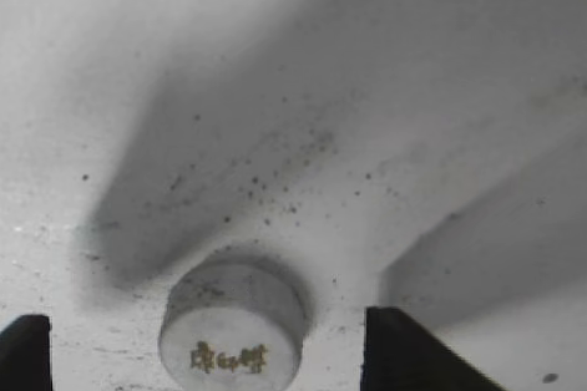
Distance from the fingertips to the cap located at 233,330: 1 centimeter.
